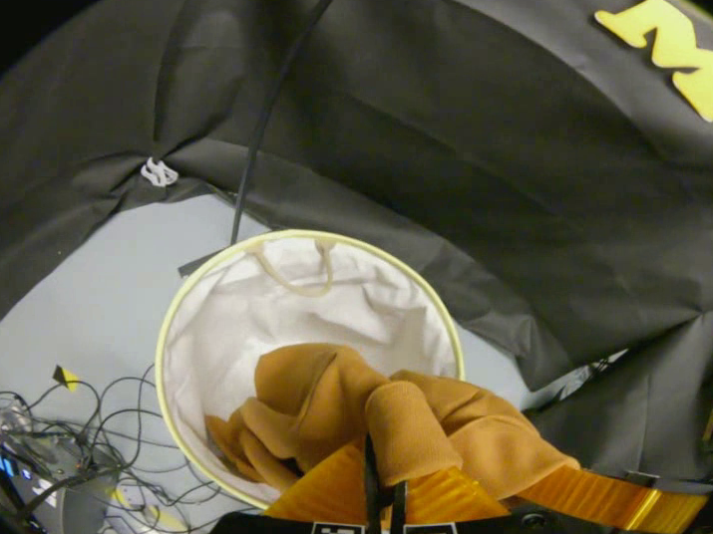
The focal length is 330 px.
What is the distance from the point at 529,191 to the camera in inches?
23.43

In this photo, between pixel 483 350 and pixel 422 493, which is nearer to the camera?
pixel 422 493

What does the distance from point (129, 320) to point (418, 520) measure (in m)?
0.694

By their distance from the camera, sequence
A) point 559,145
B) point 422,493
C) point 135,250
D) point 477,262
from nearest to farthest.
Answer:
point 422,493, point 559,145, point 135,250, point 477,262

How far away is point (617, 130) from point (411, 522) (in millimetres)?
705

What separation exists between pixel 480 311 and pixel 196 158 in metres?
0.928

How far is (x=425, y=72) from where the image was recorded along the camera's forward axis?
1.590 ft

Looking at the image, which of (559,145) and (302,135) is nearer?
(559,145)

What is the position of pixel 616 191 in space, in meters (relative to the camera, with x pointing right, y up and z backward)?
(0.539, 0.205, -0.495)

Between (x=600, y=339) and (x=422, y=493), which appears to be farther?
(x=600, y=339)

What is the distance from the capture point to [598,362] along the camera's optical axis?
0.771 m

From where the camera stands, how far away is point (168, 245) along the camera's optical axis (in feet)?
2.280

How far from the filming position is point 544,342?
2.735 ft

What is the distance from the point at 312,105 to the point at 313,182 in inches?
9.44

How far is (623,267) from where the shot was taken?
58.5cm

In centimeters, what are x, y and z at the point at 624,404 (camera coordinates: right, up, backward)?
(68.4, -38.3, -52.7)

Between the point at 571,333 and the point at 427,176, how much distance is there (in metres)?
0.663

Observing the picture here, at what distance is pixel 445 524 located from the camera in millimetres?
59

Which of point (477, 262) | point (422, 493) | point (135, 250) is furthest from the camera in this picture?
point (477, 262)

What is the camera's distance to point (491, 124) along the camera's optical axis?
1.721ft

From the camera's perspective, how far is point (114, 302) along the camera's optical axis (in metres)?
0.548

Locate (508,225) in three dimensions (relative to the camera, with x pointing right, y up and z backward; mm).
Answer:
(347, 117, -678)

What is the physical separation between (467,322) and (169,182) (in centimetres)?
95.5
